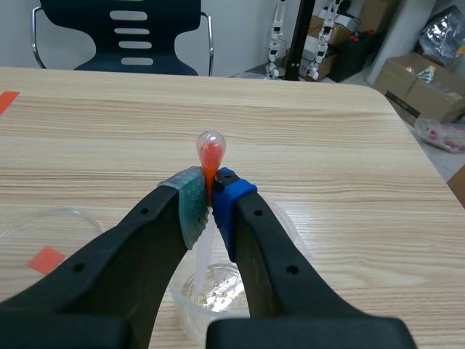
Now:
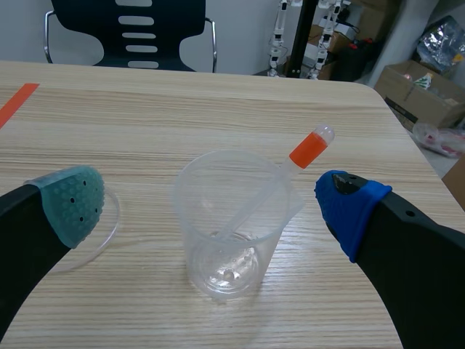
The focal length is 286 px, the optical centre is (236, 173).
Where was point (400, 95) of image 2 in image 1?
[402, 89]
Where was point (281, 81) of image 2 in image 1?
[281, 84]
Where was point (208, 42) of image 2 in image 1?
[204, 37]
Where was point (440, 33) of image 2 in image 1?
[444, 24]
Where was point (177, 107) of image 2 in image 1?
[169, 117]
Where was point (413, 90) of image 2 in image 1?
[415, 84]
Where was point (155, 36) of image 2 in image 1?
[148, 32]
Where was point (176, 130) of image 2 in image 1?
[168, 144]
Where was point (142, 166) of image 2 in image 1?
[129, 188]
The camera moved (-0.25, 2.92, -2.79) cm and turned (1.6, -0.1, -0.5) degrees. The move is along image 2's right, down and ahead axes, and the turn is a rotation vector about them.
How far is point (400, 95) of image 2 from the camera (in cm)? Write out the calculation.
Same point in image 1: (402, 89)
Lens distortion: small
Corrected for the turn = (402, 89) rotated by (-1.6, 0.1, 0.5) degrees = (402, 99)
Parallax in y = 99 − 95 = 4 px, too small to triangulate
Estimated depth ≈ 173.3 cm
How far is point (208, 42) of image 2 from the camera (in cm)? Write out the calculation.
Same point in image 1: (204, 37)
Lens distortion: small
Corrected for the turn = (204, 37) rotated by (-1.6, 0.1, 0.5) degrees = (206, 46)
Parallax in y = 46 − 42 = 4 px, too small to triangulate
Estimated depth ≈ 153.8 cm
